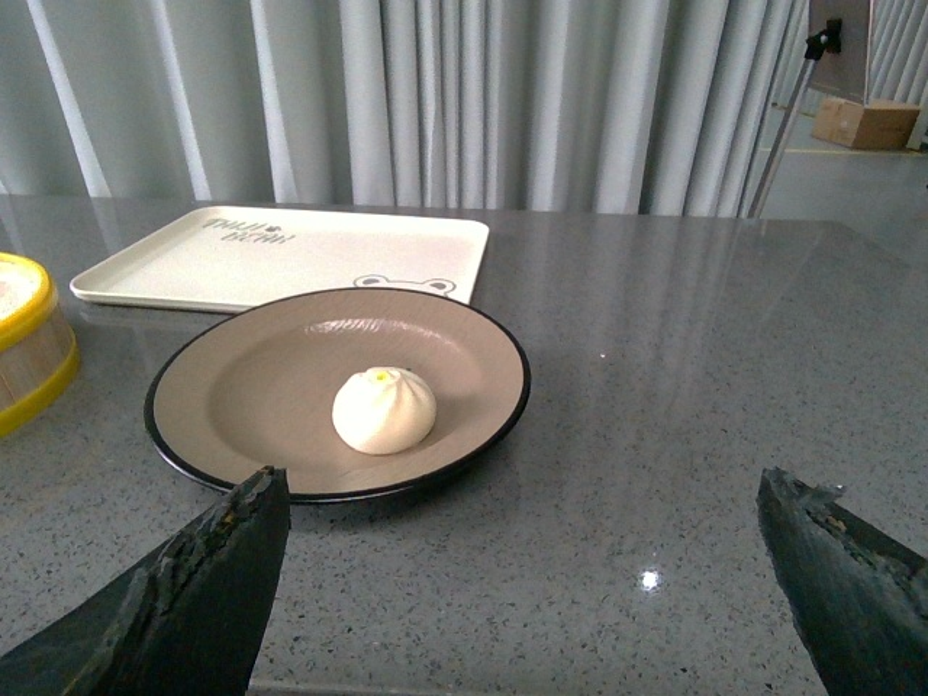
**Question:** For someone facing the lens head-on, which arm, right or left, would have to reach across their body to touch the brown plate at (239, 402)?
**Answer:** left

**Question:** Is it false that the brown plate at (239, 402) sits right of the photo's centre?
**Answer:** yes

